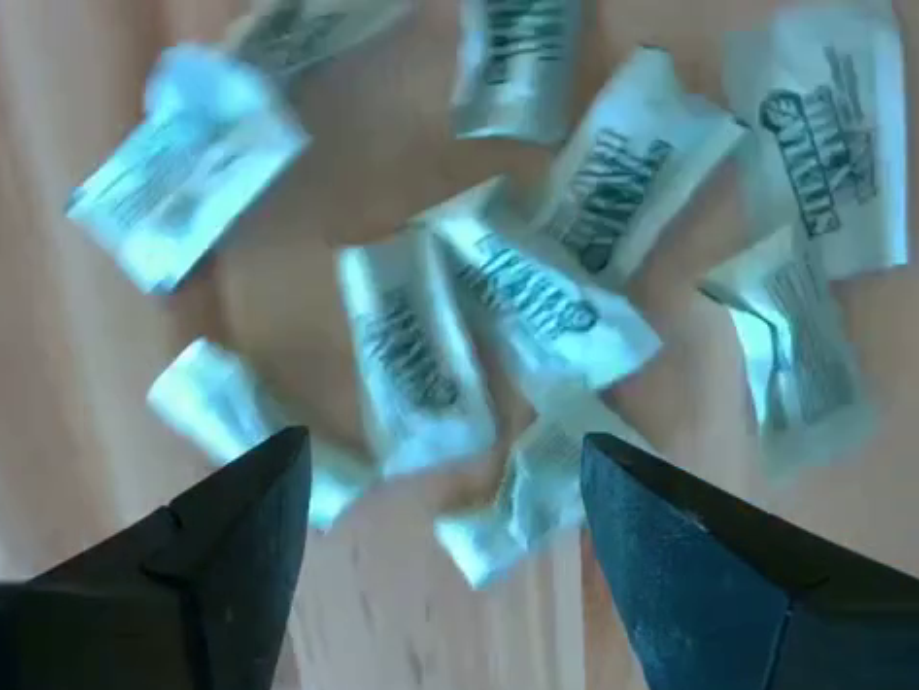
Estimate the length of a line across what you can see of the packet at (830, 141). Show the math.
Physical size ≈ 3.5 cm
Opposite edges: (743, 152), (907, 132)
Size in pixels = √((907 - 743)² + (152 - 132)²) = 165 px
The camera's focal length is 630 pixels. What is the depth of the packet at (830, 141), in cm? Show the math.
Distance from the camera = focal length × physical size / size in pixels = 630 × 3.5 / 165 = 13.4 cm
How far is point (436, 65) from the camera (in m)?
0.14
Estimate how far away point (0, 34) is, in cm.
14.9
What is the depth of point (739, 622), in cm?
6.6
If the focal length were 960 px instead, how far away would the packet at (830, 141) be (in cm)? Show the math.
Distance from the camera = focal length × physical size / size in pixels = 960 × 3.5 / 165 = 20.4 cm
